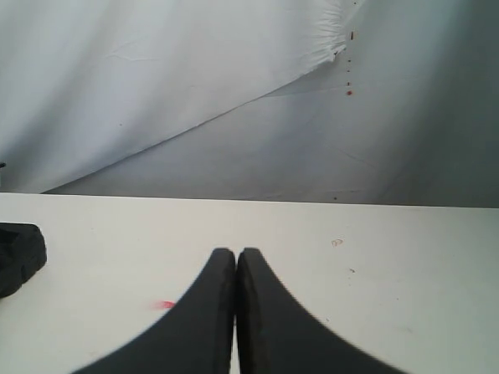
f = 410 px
Operator: lateral delta fingertips to the case at x=1, y=255
Tell me briefly.
Robot: 0.250 metres to the left to line up with the case at x=1, y=255.
Operator: How far back from the lens is the case at x=1, y=255? Tell me briefly.
Robot: Roughly 0.457 metres.
